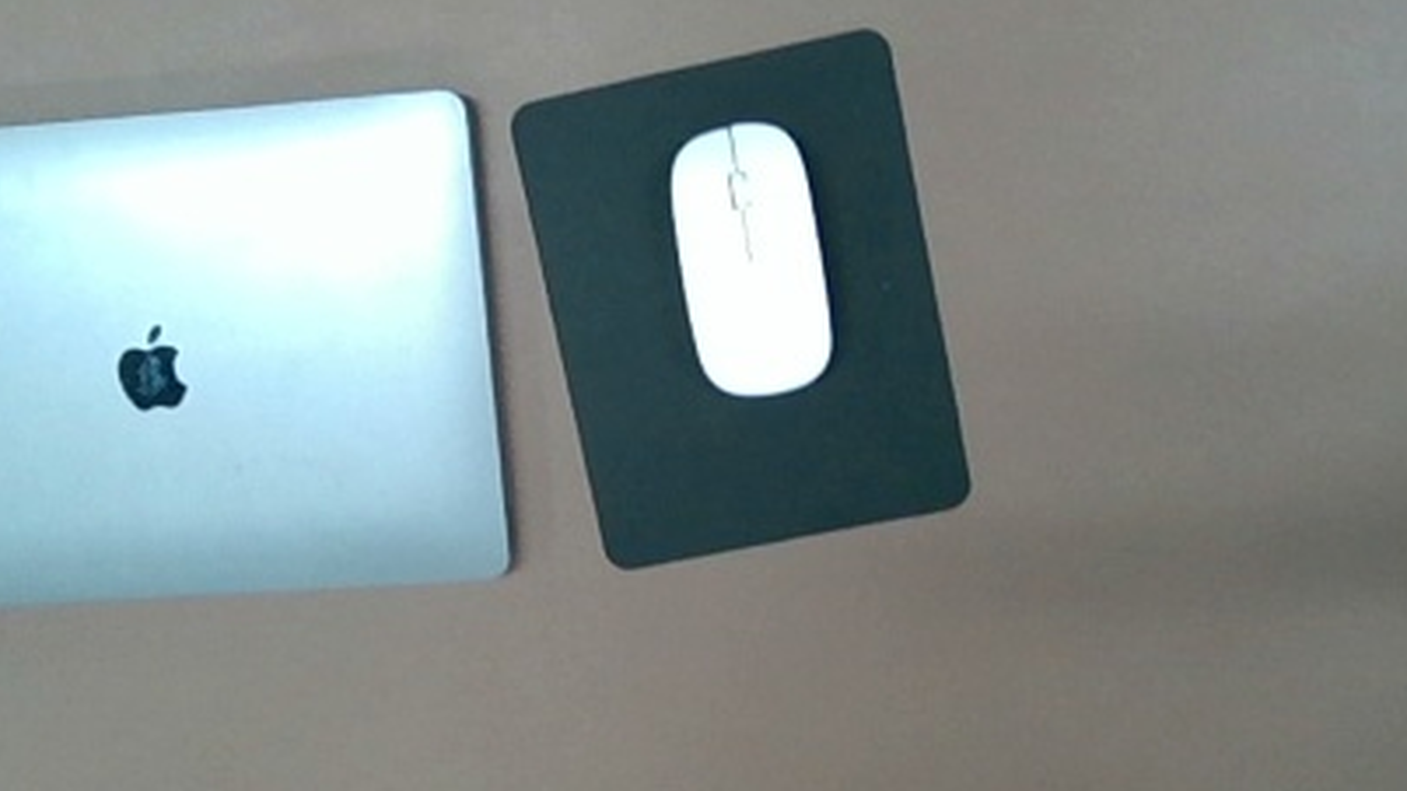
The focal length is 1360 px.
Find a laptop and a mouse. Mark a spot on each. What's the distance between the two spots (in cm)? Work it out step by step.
Laptop: pixel (155, 355), depth ≈ 59.3 cm
Mouse: pixel (754, 274), depth ≈ 56.4 cm
Difference across the image ≈ 26.3 cm
Depth difference = 59.3 − 56.4 = 2.9 cm
Distance = √(difference across the image² + depth difference²) = √(26.3² + 2.9²) = 26.5 cm
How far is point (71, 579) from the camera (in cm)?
61.2
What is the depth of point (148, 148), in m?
0.580
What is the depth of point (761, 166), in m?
0.556
